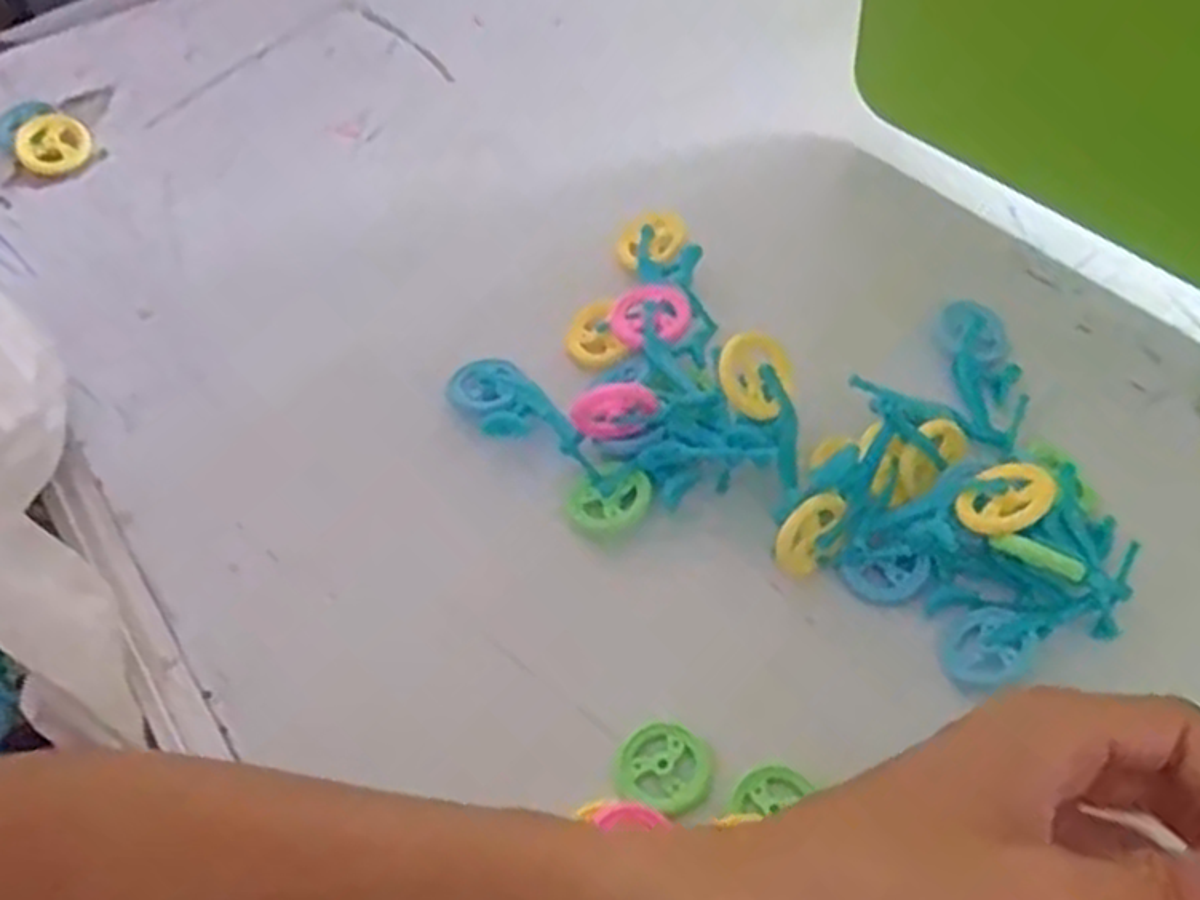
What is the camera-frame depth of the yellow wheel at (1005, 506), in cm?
33.4
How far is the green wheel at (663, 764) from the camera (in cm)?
33.1
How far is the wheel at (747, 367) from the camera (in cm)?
36.2
